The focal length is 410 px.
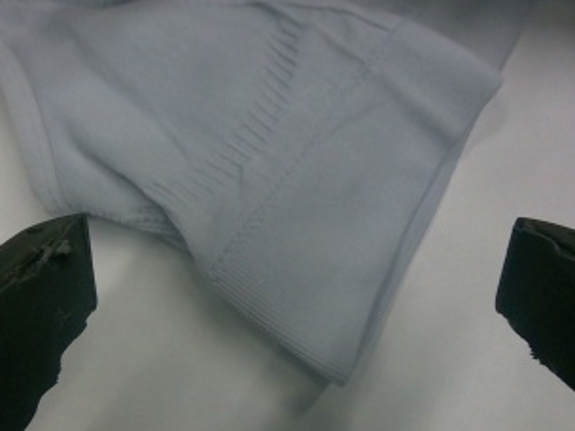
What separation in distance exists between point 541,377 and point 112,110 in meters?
0.20

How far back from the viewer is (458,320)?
16.7 cm

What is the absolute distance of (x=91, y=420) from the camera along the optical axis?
143 millimetres

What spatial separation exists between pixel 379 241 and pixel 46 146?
0.14 meters

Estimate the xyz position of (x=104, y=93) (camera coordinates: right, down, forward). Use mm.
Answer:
(-82, -55, 178)

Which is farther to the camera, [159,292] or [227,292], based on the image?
[159,292]

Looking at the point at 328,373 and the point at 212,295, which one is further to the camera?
the point at 212,295

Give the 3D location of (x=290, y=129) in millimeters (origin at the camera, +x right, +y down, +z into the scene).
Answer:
(1, -37, 180)

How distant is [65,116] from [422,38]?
0.17m

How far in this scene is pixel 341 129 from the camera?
187 mm

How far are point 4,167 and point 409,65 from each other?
0.681ft

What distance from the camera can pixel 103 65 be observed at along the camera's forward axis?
0.18 meters

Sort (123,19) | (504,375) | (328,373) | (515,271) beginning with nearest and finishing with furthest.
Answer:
(515,271)
(328,373)
(504,375)
(123,19)

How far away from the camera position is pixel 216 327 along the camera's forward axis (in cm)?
16.2

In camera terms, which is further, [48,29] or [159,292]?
[48,29]

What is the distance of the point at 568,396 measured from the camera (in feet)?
0.51

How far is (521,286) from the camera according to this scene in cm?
8.7

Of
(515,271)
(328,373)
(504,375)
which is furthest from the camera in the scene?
(504,375)

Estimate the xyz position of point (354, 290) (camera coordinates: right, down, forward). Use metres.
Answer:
(0.025, 0.028, 0.158)

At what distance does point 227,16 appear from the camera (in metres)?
0.20

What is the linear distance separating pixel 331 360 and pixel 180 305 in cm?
6.6

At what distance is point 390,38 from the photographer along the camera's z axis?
0.651 ft

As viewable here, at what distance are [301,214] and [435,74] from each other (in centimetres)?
9.8
